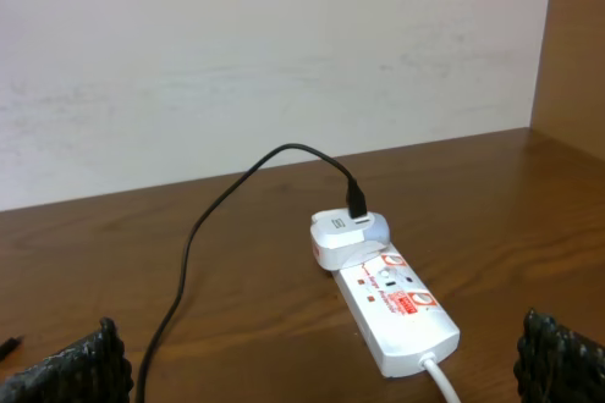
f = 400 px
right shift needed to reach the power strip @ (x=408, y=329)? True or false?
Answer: True
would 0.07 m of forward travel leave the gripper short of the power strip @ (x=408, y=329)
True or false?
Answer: True
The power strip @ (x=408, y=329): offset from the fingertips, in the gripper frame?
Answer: Right by 0.067 m, then down by 0.121 m, then forward by 0.155 m
